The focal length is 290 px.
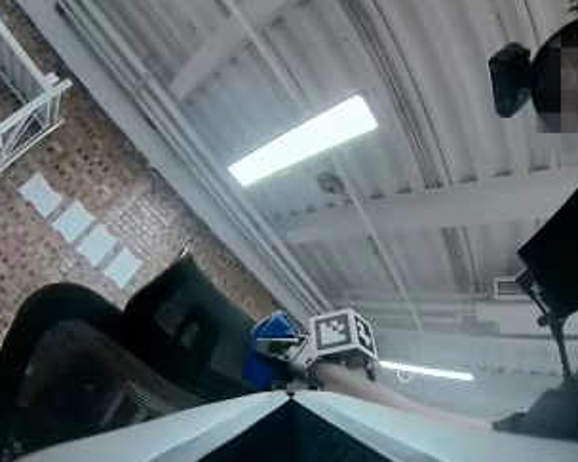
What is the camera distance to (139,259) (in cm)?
235.7

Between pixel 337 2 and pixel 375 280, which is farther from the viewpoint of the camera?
pixel 375 280

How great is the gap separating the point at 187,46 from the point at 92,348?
2.609 meters

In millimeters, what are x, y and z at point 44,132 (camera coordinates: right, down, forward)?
(-1978, -837, 1862)

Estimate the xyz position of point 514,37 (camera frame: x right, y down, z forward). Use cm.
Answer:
(118.8, -103.9, 114.6)

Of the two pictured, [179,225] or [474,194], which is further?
[179,225]

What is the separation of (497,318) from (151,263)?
3225 mm

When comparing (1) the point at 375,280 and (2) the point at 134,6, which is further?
(1) the point at 375,280

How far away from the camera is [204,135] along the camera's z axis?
2.827 m

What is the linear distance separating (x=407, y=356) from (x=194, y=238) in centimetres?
361.7

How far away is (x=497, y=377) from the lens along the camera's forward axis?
3.253m

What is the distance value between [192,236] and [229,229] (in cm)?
41.1

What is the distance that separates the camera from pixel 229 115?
2.494 metres

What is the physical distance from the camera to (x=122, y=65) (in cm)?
209.1

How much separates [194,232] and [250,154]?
1242 mm

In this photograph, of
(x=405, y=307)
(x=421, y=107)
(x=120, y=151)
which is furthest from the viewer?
(x=405, y=307)

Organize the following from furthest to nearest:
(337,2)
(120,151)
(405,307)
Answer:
(405,307) → (120,151) → (337,2)

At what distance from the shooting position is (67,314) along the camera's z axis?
268 mm

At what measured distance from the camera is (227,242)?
2976 mm

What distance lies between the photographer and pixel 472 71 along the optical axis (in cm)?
138.7

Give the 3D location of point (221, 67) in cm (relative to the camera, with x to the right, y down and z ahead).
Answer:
(-54.2, -134.4, 215.5)

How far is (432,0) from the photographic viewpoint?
4.045ft

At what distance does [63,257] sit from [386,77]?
268.0cm
